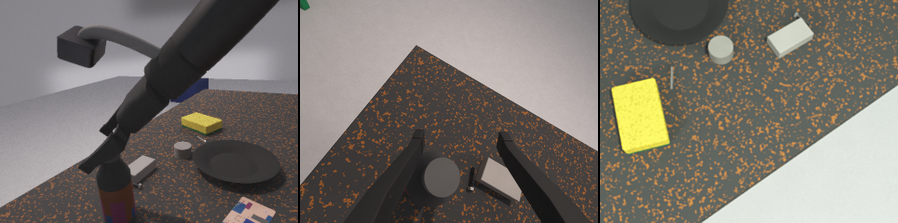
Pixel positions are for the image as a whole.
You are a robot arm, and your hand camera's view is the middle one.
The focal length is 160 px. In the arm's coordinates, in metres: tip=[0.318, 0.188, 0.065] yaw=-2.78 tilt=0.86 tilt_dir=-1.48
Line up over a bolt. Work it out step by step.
Bolt: pixel (472, 179)
Going straight down, the gripper lands at: (434, 155)
Offset right in the image ≈ 0.063 m
Offset up in the image ≈ -0.034 m
Image right, in the arm's axes = (cos(yaw), sin(yaw)) = (cos(-2.78), sin(-2.78)) = (-0.935, -0.354)
Image up, in the arm's axes = (-sin(yaw), cos(yaw)) = (0.354, -0.935)
Move = offset right × image right + offset up × image up = 0.063 × (-0.935, -0.354) + (-0.034) × (0.354, -0.935) = (-0.071, 0.009) m
New position = tip + move = (0.318, 0.188) + (-0.071, 0.009) = (0.247, 0.197) m
Distance to move = √((-0.071)² + 0.009²) = 0.072 m
Lined up before moving (within 0.02 m)? 0.072 ≥ 0.02, so no
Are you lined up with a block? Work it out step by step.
Block: pixel (498, 179)
Going straight down, the gripper lands at: (434, 155)
Offset right in the image ≈ 0.103 m
Offset up in the image ≈ -0.033 m
Image right, in the arm's axes = (cos(yaw), sin(yaw)) = (cos(-2.78), sin(-2.78)) = (-0.935, -0.354)
Image up, in the arm's axes = (-sin(yaw), cos(yaw)) = (0.354, -0.935)
Move = offset right × image right + offset up × image up = 0.103 × (-0.935, -0.354) + (-0.033) × (0.354, -0.935) = (-0.108, -0.006) m
New position = tip + move = (0.318, 0.188) + (-0.108, -0.006) = (0.210, 0.182) m
Distance to move = √((-0.108)² + (-0.006)²) = 0.108 m
Lined up (within 0.02 m)? 0.108 ≥ 0.02, so no
